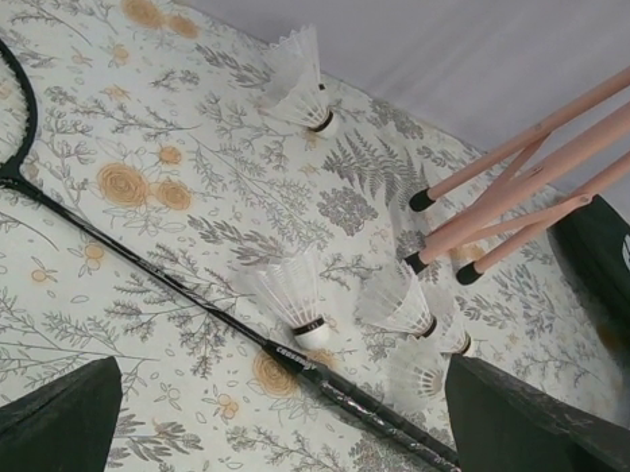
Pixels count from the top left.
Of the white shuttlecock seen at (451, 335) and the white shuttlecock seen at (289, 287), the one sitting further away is the white shuttlecock seen at (451, 335).
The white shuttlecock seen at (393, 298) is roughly six centimetres across.
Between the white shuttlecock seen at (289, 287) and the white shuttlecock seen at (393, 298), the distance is ten centimetres.
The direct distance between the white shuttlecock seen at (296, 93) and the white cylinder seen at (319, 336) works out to twenty-three centimetres.
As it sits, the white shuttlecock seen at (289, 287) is six centimetres tall.
